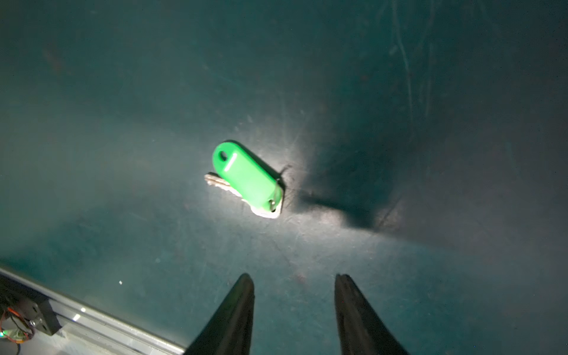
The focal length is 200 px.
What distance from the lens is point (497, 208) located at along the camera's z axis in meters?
0.095

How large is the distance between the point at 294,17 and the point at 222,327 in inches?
4.77

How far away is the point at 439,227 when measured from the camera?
0.344 ft

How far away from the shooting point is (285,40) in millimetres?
95

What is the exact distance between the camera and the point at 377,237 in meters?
0.116

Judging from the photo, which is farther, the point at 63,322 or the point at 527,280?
the point at 63,322

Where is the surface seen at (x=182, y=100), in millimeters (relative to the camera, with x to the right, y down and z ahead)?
(-66, -40, 119)

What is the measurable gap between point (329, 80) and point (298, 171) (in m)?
0.047

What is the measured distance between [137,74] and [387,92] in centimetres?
14.3

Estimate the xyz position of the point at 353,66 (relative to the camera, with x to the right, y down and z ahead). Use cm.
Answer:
(2.8, -4.5, 9.2)

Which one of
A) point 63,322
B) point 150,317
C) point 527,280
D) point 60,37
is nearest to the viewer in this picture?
point 527,280

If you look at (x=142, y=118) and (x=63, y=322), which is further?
(x=63, y=322)

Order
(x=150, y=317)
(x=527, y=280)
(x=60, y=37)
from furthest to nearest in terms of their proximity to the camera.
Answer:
1. (x=150, y=317)
2. (x=60, y=37)
3. (x=527, y=280)

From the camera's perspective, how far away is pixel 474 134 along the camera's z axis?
8.8cm

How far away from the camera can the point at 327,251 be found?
12.8cm

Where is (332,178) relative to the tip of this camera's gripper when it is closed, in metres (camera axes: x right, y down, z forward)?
(0.022, -0.048, 0.016)

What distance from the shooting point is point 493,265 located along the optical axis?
104 millimetres

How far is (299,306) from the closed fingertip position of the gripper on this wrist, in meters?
0.070

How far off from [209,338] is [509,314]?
0.156 m

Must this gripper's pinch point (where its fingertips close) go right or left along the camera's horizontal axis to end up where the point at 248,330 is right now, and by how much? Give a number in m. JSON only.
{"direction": "left", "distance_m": 0.020}

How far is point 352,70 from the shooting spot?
92mm

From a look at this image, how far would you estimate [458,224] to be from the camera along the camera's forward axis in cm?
10.2

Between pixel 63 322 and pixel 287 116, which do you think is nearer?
pixel 287 116

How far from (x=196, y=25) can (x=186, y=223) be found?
0.122m

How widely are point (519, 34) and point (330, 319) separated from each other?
0.175m

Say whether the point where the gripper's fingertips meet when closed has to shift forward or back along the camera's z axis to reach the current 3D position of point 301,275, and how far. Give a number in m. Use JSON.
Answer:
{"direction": "forward", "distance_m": 0.045}

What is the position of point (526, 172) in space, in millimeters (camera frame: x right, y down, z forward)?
(104, 0, 88)
